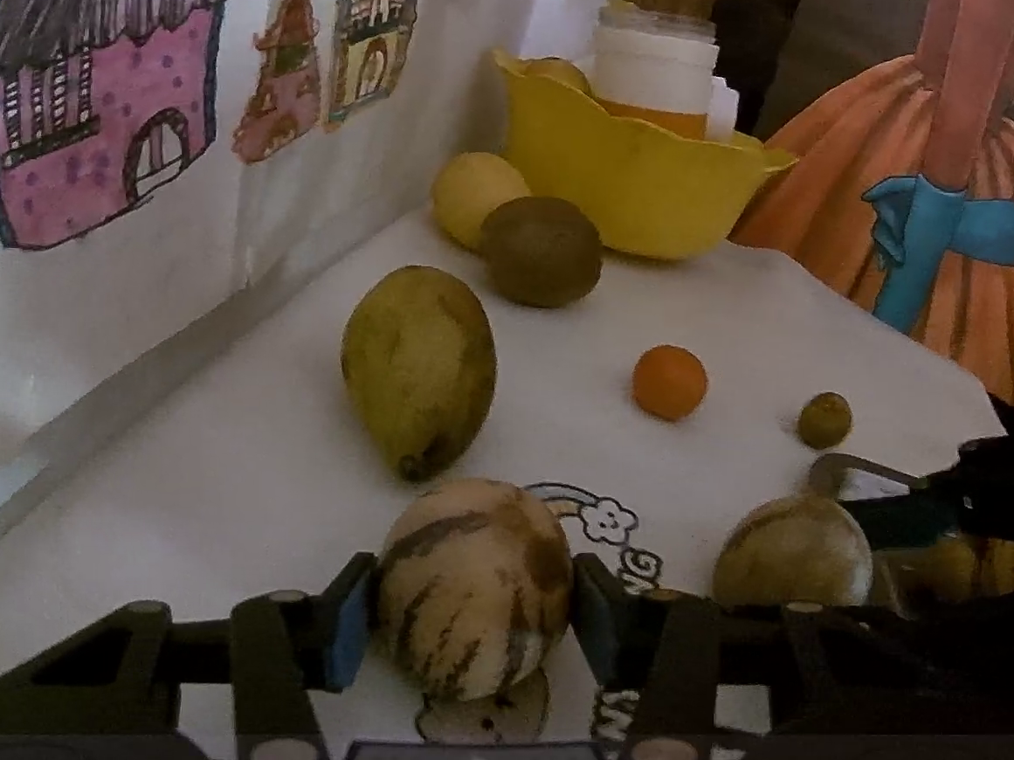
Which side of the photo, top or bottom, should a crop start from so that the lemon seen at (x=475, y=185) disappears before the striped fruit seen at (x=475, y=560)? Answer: Top
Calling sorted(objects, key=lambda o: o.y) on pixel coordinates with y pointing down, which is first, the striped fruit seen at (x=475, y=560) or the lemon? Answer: The lemon
